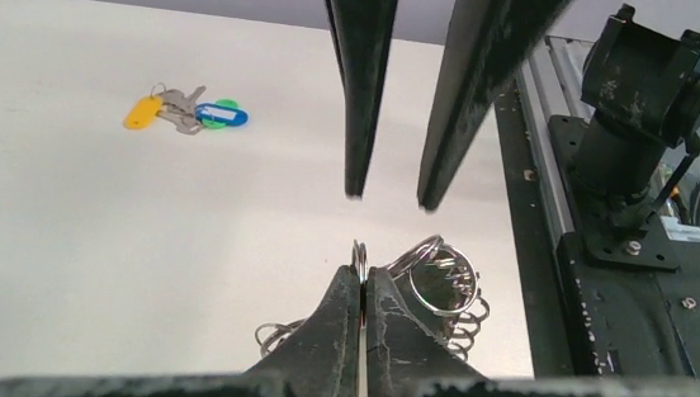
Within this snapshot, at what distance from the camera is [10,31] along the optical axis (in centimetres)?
60.7

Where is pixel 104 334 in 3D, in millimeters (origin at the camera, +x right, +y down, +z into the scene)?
(-146, 81, 327)

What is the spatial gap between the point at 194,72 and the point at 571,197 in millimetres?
385

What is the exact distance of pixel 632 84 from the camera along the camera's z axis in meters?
0.373

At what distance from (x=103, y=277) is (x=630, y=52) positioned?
385mm

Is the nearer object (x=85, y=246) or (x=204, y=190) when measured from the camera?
(x=85, y=246)

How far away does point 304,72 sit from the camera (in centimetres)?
58.8

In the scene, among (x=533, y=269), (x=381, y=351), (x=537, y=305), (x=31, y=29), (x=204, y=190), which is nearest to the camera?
(x=381, y=351)

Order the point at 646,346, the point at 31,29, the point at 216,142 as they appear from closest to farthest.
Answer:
the point at 646,346 → the point at 216,142 → the point at 31,29

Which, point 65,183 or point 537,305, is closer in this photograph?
point 537,305

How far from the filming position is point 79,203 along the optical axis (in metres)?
0.412

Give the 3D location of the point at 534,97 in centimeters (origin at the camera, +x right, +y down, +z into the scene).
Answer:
(19.9, -10.9, 58.5)

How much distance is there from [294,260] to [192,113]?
204mm

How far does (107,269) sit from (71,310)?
3.6 cm

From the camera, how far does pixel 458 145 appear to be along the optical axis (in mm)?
135

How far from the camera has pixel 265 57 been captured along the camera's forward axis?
607 millimetres

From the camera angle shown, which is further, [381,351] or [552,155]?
[552,155]

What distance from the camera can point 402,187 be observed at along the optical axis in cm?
45.6

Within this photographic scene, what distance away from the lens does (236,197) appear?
1.408 feet

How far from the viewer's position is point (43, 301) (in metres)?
0.343

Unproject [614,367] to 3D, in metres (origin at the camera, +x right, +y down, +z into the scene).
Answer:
(0.165, 0.105, 0.330)

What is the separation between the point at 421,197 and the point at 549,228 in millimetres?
323

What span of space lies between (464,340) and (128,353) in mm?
202
